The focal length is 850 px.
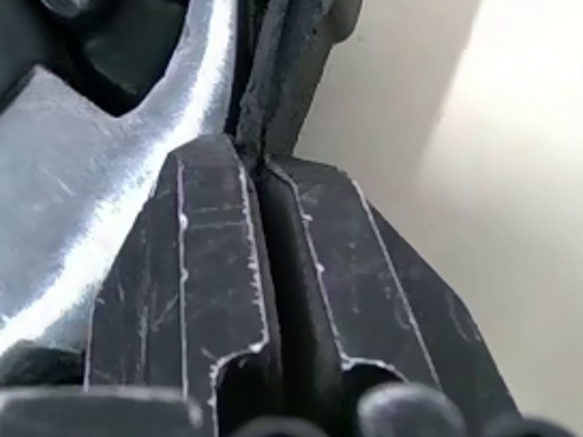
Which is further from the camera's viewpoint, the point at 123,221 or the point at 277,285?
the point at 123,221

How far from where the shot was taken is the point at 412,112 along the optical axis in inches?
5.12

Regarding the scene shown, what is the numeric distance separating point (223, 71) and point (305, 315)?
49 mm

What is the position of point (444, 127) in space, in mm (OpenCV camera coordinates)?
(22, -14, 128)

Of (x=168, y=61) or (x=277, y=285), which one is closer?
(x=277, y=285)

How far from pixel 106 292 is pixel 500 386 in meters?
0.03

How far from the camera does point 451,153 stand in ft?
0.41

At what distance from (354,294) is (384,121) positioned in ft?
0.21

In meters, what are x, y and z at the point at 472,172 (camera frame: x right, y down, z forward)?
(0.026, -0.007, 0.125)

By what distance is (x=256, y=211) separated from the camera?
77 mm

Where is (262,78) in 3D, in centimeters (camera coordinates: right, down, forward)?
(-0.4, -1.8, 10.8)

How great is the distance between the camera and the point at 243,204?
77 mm

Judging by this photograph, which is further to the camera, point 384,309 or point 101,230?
point 101,230

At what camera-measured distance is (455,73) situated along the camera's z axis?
13.0cm

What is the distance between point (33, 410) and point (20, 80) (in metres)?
0.07

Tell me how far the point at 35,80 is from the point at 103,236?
0.090ft

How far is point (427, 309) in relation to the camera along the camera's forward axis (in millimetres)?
70

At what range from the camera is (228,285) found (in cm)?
6.8

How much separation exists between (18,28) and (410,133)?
0.197ft

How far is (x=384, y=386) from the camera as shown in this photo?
0.06 m

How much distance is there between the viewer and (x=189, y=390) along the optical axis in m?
0.06
